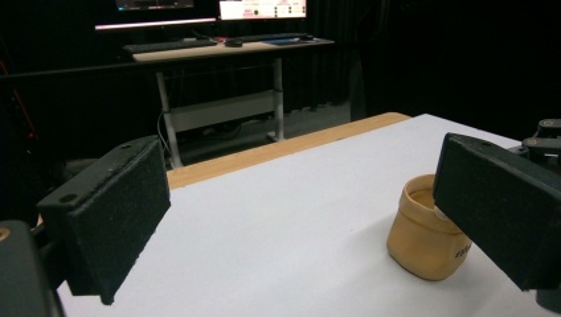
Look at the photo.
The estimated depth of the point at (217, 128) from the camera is 2.3 m.
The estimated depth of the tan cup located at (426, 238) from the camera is 0.3 m.
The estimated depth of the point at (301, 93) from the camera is 2.6 m.
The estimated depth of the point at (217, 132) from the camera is 2.3 m.
